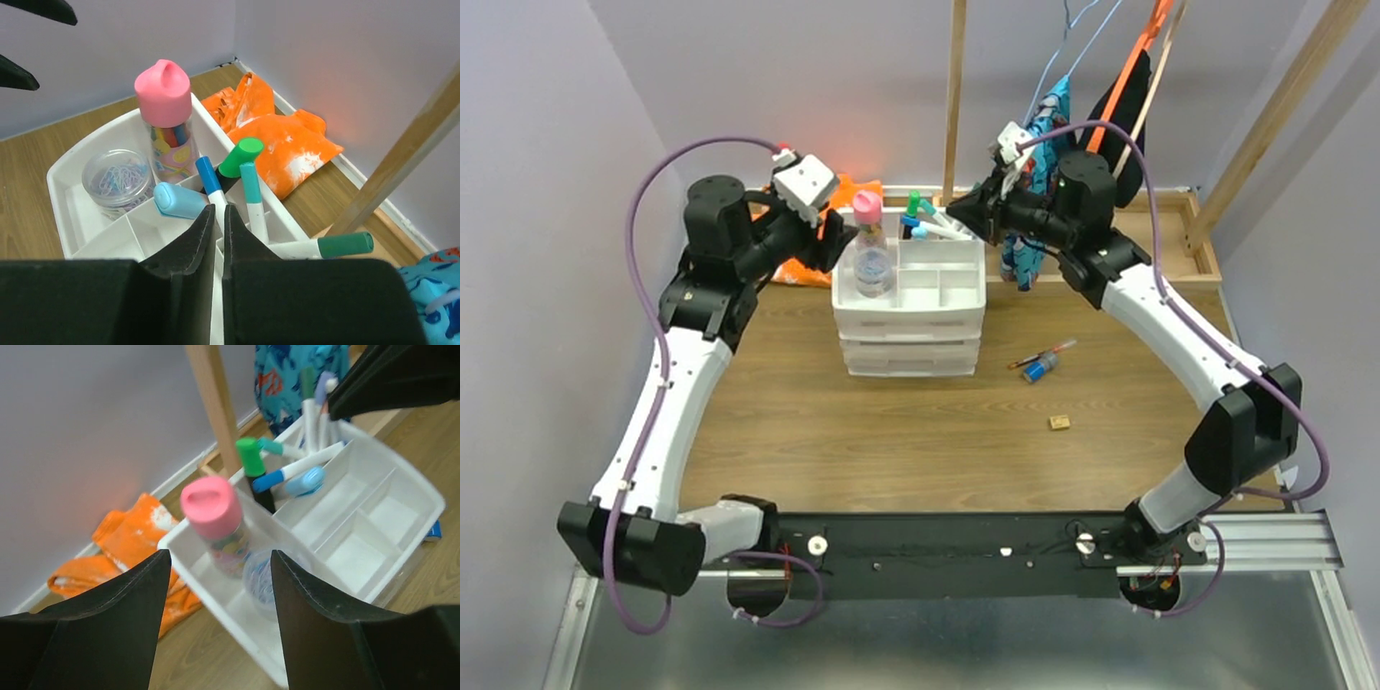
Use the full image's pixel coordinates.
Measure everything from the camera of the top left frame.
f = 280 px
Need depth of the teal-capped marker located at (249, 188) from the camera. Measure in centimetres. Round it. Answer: 21
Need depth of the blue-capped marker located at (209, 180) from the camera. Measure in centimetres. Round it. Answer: 22
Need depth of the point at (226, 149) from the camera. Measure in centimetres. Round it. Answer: 26
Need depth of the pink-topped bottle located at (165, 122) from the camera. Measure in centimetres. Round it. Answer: 22
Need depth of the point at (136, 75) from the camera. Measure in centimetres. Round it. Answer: 72
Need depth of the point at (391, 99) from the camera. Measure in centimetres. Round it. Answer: 46
